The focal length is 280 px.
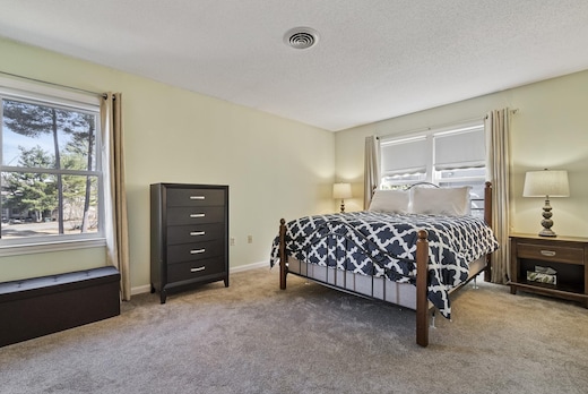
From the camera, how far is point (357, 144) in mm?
5282

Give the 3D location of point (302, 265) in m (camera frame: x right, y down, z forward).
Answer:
(0.08, 0.75, 3.11)

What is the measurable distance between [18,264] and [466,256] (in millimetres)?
4023

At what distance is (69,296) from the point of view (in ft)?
7.19

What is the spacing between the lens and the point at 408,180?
463 cm

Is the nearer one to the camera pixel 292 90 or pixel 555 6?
pixel 555 6

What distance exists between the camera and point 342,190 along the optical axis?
16.6 ft

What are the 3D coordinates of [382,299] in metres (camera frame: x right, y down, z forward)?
(0.73, 0.86, 2.40)

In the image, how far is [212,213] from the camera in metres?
3.21

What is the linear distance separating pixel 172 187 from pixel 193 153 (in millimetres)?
823

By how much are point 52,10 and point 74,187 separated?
1.55 m

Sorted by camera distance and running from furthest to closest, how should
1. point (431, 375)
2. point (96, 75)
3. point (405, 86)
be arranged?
point (405, 86), point (96, 75), point (431, 375)

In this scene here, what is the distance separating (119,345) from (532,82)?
16.2 ft

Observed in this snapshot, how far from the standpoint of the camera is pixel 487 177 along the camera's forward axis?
3750 millimetres

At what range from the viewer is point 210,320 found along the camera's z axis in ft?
7.88

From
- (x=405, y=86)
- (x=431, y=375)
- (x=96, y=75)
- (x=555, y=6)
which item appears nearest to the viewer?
(x=431, y=375)

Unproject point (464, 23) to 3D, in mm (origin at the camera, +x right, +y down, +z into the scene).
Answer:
(1312, -1347, 2272)

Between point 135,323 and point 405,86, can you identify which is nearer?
point 135,323

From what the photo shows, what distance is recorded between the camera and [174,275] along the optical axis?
2889mm

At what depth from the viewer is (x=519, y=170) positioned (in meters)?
3.58

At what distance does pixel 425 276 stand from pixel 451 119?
294 cm

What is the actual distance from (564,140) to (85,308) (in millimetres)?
5113

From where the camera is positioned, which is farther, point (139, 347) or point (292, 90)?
point (292, 90)
